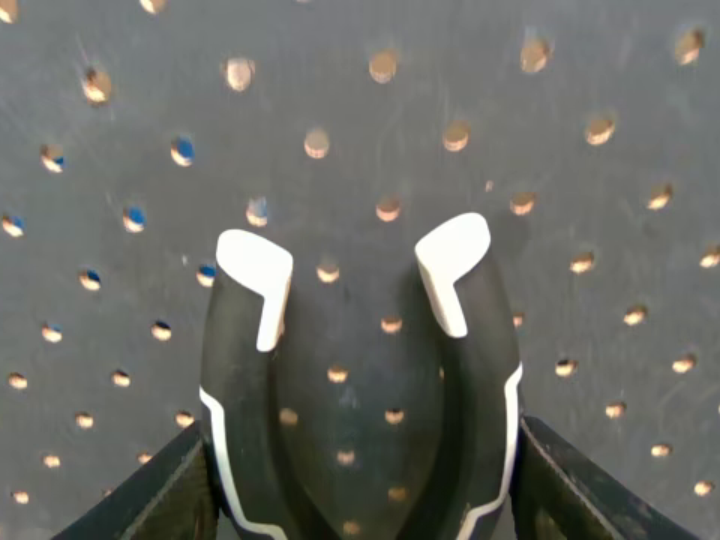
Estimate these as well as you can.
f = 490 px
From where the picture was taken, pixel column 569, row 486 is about 7.0 cm away.
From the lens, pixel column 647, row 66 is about 8.3 cm away.
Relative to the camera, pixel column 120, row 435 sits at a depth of 12.1 cm.
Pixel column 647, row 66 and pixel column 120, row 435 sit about 13.9 cm from each other.
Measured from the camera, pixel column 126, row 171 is 9.2 cm away.
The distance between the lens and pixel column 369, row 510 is 12.9 cm.
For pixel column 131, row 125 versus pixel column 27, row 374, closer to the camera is pixel column 131, row 125.
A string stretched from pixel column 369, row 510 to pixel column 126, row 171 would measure 10.3 cm.
